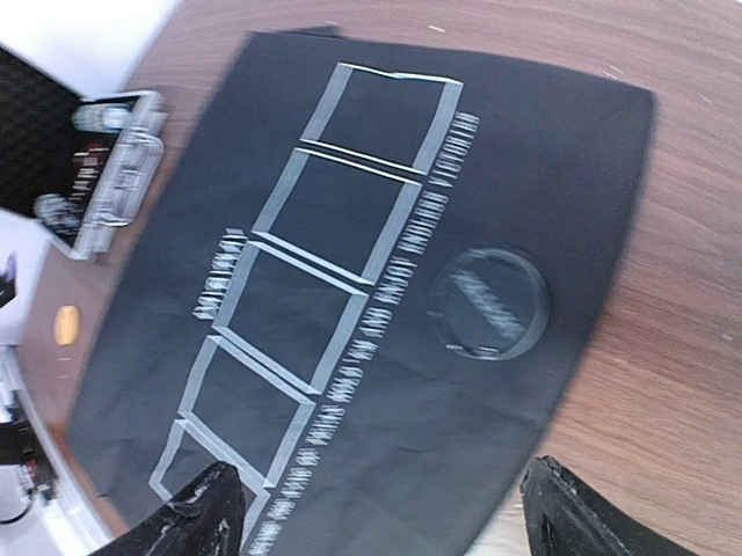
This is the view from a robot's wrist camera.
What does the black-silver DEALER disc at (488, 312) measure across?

6.4 cm

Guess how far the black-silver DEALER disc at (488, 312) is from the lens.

20.4 cm

